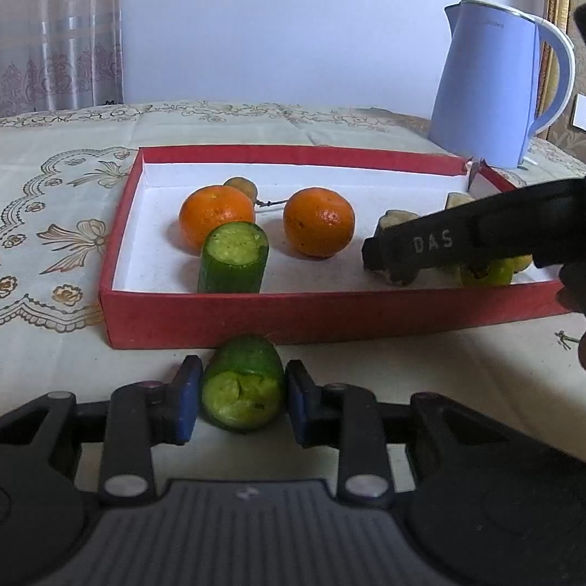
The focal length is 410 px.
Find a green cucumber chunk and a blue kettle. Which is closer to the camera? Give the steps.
Green cucumber chunk: pixel (235, 249), depth ≈ 19.5 cm
Blue kettle: pixel (486, 97), depth ≈ 45.4 cm
Compare the depths: 19.5 < 45.4
Answer: green cucumber chunk
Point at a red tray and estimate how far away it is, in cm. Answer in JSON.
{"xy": [141, 318], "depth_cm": 17.0}
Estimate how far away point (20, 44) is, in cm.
80.7
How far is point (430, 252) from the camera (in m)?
0.144
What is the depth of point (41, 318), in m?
0.193
